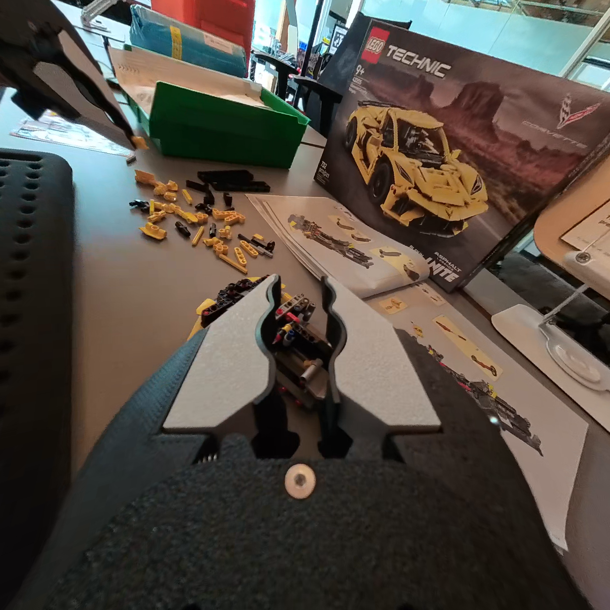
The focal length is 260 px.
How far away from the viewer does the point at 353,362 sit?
81mm

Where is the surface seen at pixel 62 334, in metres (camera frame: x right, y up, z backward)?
(-0.167, -0.020, -0.176)

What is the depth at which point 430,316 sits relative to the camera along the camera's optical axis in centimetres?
35.0

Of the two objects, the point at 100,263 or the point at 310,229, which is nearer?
the point at 100,263

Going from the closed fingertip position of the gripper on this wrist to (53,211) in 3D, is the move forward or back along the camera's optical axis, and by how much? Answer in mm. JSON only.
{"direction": "forward", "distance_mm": 87}

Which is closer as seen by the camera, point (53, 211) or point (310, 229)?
point (53, 211)

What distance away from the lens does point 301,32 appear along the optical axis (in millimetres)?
4346

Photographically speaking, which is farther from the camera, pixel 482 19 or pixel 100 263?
pixel 482 19

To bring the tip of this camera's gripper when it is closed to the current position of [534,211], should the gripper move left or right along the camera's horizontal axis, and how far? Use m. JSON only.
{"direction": "right", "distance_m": 0.288}

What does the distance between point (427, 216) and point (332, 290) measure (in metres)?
0.375

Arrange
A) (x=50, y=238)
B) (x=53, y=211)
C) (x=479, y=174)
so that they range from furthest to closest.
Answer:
(x=479, y=174), (x=53, y=211), (x=50, y=238)

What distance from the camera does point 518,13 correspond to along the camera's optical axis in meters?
2.905

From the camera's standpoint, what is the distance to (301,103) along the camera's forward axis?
2.405m

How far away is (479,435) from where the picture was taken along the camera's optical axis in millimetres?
61

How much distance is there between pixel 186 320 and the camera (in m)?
0.229

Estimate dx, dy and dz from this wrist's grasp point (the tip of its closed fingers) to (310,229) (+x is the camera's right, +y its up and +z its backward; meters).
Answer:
(0.010, 0.108, -0.264)

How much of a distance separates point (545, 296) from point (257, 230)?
3041 millimetres

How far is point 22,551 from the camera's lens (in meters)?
0.106

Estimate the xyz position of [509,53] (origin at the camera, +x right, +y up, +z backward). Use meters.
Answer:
(2.381, 2.936, -2.985)

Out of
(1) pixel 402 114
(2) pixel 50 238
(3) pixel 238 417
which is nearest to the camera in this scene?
(3) pixel 238 417

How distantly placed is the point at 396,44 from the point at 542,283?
3.155 m

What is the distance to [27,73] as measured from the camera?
0.229m

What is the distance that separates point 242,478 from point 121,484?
1.02 inches

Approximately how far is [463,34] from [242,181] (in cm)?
486.4

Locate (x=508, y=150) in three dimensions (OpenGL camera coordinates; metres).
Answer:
(0.257, 0.195, -0.323)

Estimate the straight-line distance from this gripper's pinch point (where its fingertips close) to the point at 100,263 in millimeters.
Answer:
214

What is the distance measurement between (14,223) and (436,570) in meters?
0.334
